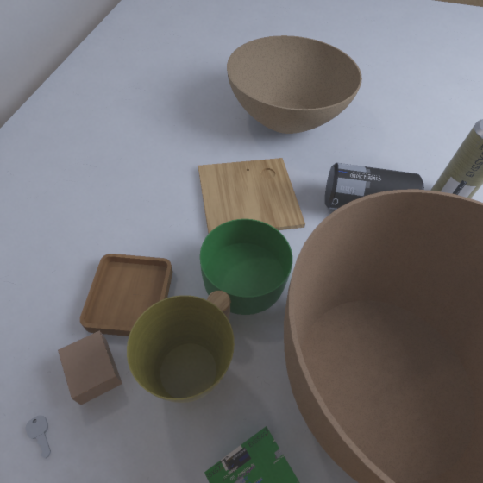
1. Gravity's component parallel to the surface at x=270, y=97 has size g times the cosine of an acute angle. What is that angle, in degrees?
49 deg
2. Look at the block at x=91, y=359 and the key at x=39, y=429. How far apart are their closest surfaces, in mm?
33 millimetres
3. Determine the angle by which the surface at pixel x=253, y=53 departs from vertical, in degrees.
19 deg
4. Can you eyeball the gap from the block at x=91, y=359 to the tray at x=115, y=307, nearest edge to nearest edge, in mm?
7 millimetres
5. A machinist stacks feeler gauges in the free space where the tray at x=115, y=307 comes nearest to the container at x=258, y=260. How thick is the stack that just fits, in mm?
39 millimetres
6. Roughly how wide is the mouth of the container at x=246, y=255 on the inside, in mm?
107 millimetres
